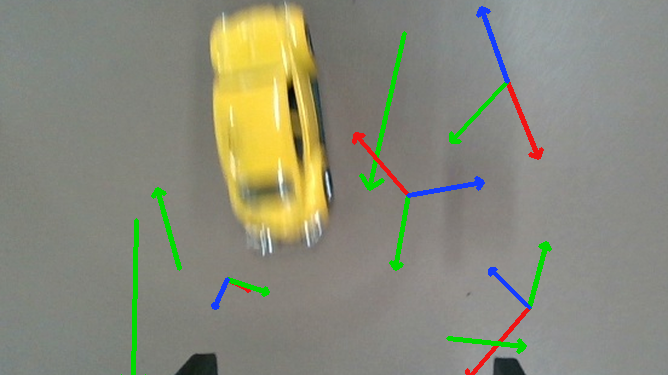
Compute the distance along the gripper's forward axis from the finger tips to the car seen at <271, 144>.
I'd say 33 mm.
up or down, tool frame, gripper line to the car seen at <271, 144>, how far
77 mm up in the tool frame.
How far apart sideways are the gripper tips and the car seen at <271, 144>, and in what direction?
Looks like 36 mm left.
